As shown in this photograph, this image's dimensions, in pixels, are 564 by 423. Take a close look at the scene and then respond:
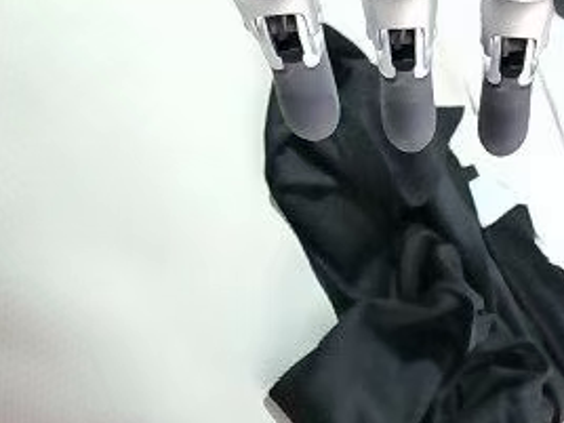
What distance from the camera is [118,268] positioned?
28.5 cm

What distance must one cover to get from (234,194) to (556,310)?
0.894ft

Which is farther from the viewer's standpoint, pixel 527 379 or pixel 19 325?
pixel 527 379

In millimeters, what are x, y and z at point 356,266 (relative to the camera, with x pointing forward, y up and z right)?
(353, -29, 40)

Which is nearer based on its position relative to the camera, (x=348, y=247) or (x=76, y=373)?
(x=76, y=373)

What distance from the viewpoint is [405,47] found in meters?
0.15

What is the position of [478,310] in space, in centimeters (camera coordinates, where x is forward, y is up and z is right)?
(33.9, -5.2, 10.4)

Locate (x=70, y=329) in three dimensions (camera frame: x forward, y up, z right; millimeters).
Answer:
(278, -46, -78)

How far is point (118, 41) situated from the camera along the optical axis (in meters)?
0.30

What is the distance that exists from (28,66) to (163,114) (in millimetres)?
51

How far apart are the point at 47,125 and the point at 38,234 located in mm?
41

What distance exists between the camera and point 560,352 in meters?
0.45

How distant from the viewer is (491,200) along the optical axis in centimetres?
46.9

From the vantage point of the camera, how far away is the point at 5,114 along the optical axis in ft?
0.90

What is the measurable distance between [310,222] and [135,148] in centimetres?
8.9

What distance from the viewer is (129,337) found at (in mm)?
284

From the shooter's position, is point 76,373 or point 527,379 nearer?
point 76,373

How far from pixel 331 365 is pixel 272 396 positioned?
0.099ft

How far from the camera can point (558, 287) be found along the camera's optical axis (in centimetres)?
46.9

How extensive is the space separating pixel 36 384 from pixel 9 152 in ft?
0.28

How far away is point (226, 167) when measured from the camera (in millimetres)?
321
